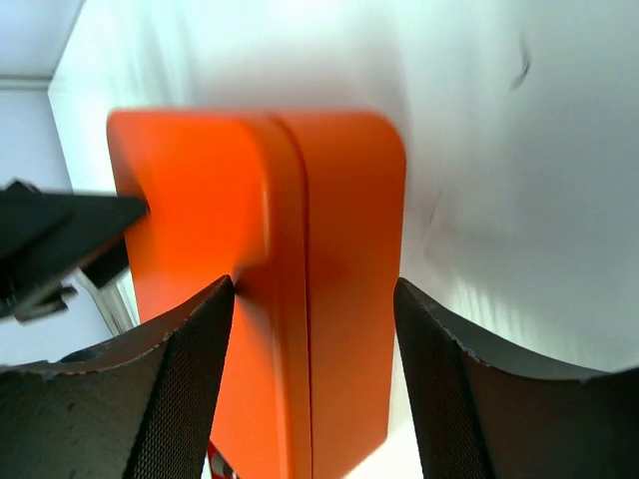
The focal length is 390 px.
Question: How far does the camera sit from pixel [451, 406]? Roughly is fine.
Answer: 3 inches.

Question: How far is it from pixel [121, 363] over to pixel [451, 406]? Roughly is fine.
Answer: 3 inches.

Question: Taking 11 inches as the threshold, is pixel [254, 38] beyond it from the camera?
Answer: No.

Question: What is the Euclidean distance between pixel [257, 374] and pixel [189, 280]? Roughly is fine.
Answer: 2 inches.

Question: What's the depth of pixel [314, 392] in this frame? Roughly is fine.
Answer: 6 inches.

